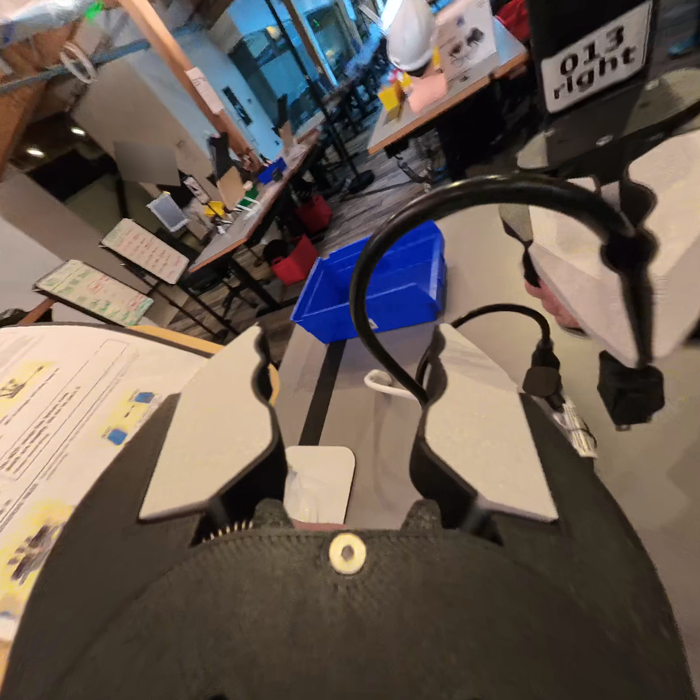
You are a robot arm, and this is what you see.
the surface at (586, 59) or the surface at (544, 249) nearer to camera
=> The surface at (544, 249).
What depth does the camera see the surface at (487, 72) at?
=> Approximately 1.288 meters.
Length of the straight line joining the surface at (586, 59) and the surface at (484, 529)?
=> Approximately 0.216 meters.
